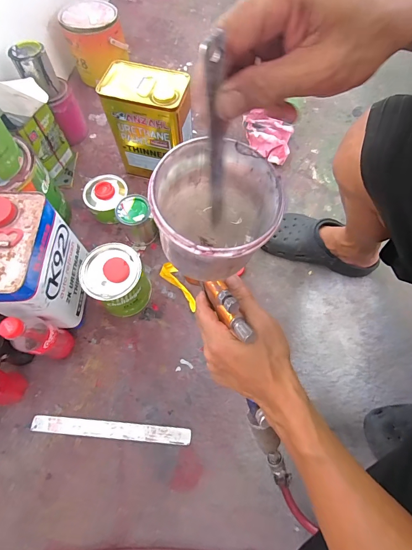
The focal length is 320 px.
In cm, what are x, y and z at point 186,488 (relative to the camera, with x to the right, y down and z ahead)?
(-3.1, 36.0, 59.5)

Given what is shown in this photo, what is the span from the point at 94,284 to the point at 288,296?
0.401m

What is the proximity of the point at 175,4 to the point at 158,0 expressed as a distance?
7.4cm

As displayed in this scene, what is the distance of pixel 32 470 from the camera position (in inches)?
24.31

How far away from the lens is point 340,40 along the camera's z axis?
0.162 m

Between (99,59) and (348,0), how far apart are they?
3.156 ft

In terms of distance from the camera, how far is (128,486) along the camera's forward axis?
0.599m

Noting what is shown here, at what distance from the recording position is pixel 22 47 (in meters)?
0.693

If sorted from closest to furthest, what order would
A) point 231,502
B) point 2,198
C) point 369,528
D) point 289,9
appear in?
point 289,9
point 369,528
point 2,198
point 231,502

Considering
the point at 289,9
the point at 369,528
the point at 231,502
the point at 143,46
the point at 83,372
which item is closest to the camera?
the point at 289,9

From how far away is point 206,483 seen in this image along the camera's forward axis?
595 millimetres

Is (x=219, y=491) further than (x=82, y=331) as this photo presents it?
No

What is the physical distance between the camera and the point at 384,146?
0.857 ft

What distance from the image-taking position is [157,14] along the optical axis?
1133 mm

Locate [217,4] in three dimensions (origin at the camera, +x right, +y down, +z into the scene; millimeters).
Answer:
(46, -1052, 1127)

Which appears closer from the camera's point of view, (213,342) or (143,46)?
(213,342)

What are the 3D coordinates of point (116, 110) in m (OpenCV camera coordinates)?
(-0.183, -0.339, 0.631)

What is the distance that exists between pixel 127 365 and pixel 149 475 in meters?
0.190

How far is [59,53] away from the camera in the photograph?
92.9cm

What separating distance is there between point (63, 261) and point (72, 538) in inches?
17.55

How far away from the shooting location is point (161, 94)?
60.6 centimetres

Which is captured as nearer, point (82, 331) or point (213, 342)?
point (213, 342)

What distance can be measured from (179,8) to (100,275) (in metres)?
1.173
